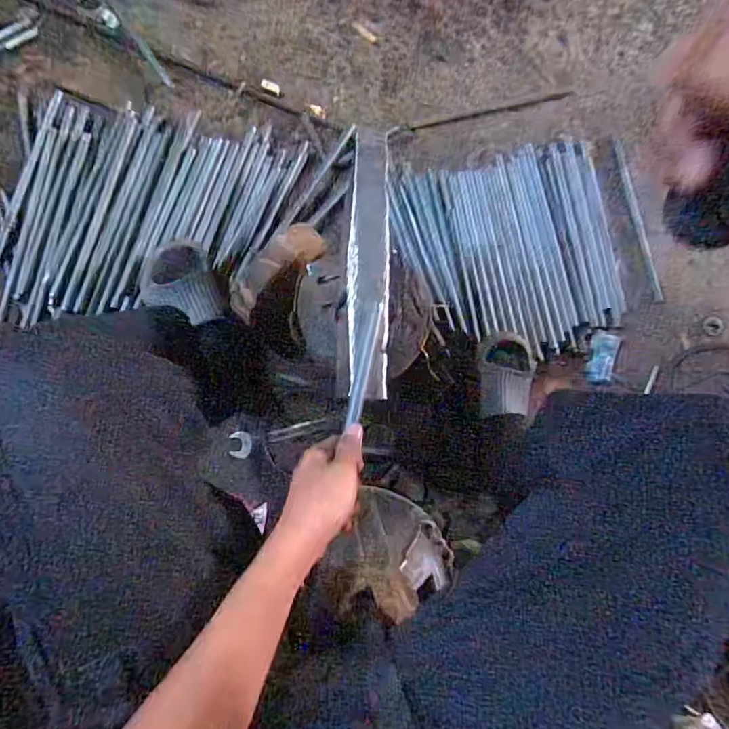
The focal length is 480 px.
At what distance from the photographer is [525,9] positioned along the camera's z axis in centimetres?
97.1

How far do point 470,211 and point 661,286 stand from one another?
1.348ft

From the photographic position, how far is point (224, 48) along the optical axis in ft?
2.93

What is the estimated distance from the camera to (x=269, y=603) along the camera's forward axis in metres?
0.36

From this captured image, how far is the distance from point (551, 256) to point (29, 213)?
0.92 metres

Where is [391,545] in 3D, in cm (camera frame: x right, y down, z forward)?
(4.1, 27.3, 72.9)

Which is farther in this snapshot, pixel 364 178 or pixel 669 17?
pixel 669 17

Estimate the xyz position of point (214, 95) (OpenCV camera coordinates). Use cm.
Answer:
(-27.3, -48.8, 87.9)

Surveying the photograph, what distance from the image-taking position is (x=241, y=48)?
2.950 ft

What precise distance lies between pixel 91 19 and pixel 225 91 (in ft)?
0.85

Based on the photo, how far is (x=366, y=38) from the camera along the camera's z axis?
0.93 metres

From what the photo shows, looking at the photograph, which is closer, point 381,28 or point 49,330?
point 49,330

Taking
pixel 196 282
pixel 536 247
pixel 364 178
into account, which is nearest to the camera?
pixel 364 178

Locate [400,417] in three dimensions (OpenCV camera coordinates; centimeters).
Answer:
(6.4, 9.2, 85.2)

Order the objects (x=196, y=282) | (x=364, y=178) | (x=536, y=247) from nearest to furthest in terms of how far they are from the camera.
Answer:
(x=364, y=178)
(x=196, y=282)
(x=536, y=247)

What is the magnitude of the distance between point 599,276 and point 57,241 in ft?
3.14

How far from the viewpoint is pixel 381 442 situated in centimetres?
85.5

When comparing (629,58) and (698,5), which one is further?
(629,58)

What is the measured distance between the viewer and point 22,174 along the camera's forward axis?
82.4cm

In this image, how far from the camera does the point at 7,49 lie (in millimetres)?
853

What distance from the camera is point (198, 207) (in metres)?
0.82

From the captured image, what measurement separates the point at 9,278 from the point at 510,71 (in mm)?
996

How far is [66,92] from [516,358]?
35.59 inches
